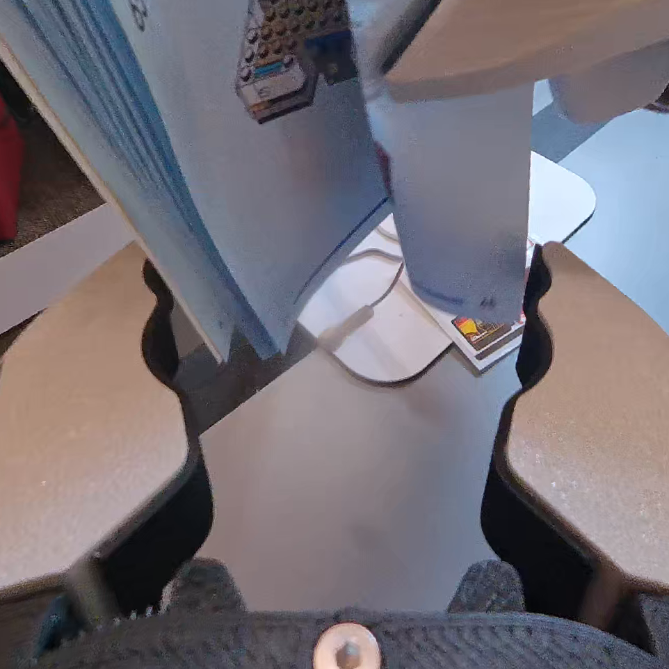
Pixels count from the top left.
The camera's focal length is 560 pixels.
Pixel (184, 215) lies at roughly 11cm from the camera.
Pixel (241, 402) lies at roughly 31cm from the camera.
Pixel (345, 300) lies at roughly 34cm from the camera.
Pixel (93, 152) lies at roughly 9cm from the camera.
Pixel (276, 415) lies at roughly 31cm from the camera.
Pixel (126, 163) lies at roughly 10cm from the camera.
